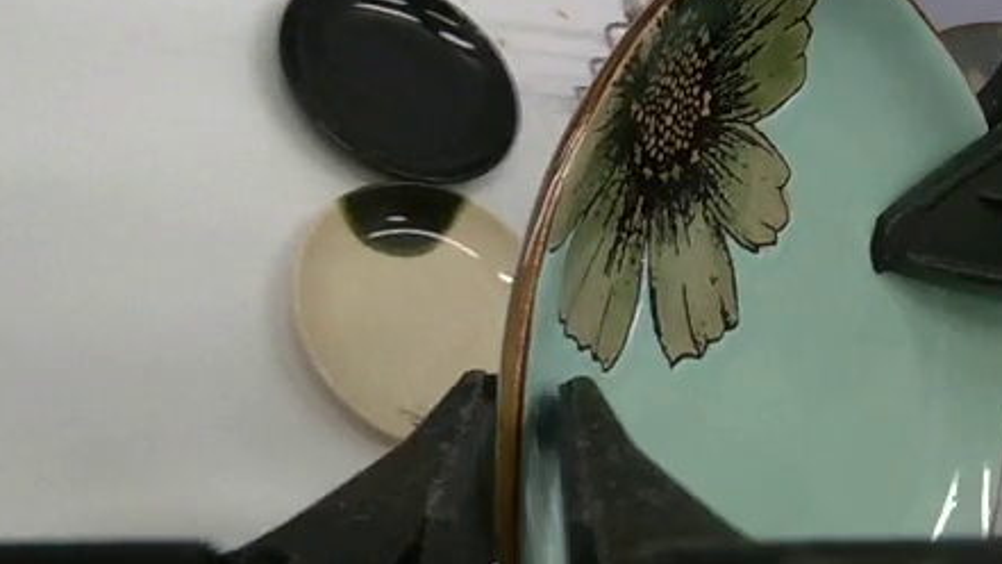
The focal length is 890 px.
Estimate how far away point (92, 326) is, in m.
0.37
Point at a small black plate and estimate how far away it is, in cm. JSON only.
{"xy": [391, 71], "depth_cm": 52.7}
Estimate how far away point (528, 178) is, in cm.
56.1
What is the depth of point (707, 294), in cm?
19.9
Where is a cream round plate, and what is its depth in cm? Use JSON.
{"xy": [403, 283], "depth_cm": 47.0}
